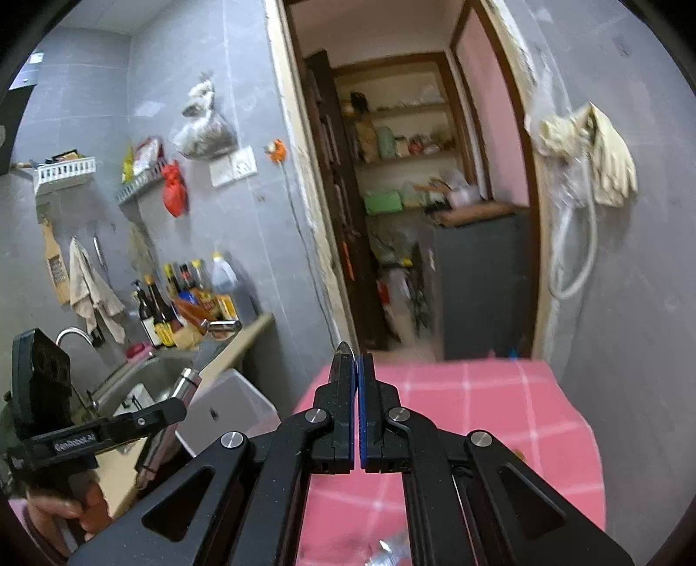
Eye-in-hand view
1. Depth check: is the table at 479,414 in front of the sink at 144,375 from the camera's point of view?
Yep.
2. Using depth, how far is the table at 479,414 from the peeler at 185,381 in metres? A rough figure will do. Answer in a sentence.
It comes to 0.38 m.
3. Compare the depth of the spot at 384,517 and the peeler at 185,381; which is closer to the camera? Tell me briefly.
Should be the peeler at 185,381.
4. The holder at 235,405 closer than 0.16 m to the lens?
Nope.
5. Measure how far the holder at 235,405 and the sink at 144,375 are from each other. (Unit: metres) A rough figure will do. Tell me briefly.
Around 0.69 m.
6. How far do you reckon the spot at 461,307 is from the spot at 265,295 in metres? A rough figure will do. Tell me briefly.
~0.83 m
